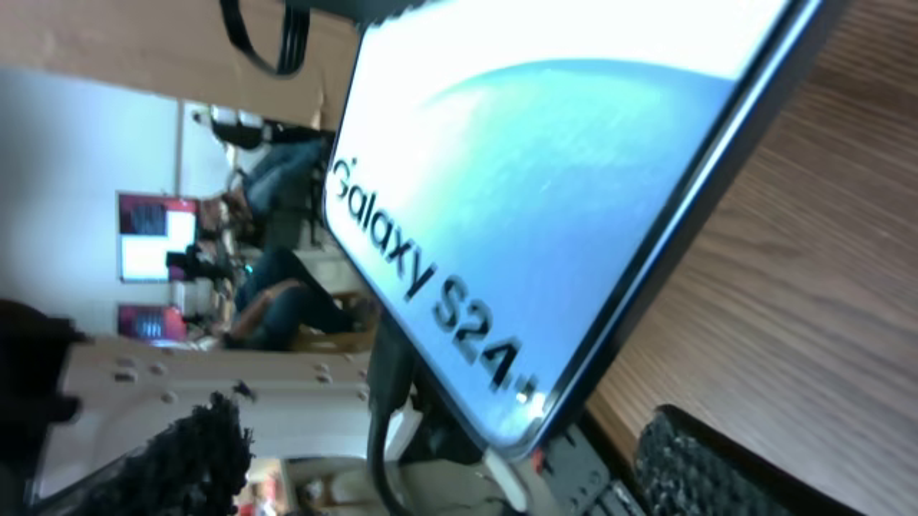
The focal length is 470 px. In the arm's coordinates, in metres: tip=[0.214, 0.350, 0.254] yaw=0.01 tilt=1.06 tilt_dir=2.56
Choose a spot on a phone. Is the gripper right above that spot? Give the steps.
Phone: pixel (552, 126)
Spot straight below the gripper: (875, 347)
Error right in the picture ≈ 0.039 m (measured in the arm's xy plane; from this camera angle, the point appears left of the landing spot)
Error up in the picture ≈ 0.048 m
Picture right, in the arm's axes = (cos(yaw), sin(yaw)) = (cos(0.01), sin(0.01)) = (1.000, 0.010)
Picture up, in the arm's axes = (-sin(yaw), cos(yaw)) = (-0.010, 1.000)
Move = error right × picture right + error up × picture up = 0.039 × (1.000, 0.010) + 0.048 × (-0.010, 1.000) = (0.039, 0.048) m
Target = tip + move = (0.214, 0.350) + (0.039, 0.048) = (0.253, 0.398) m
Distance to move = √(0.039² + 0.048²) = 0.062 m
Lined up (within 0.02 m)? 0.062 ≥ 0.02, so no
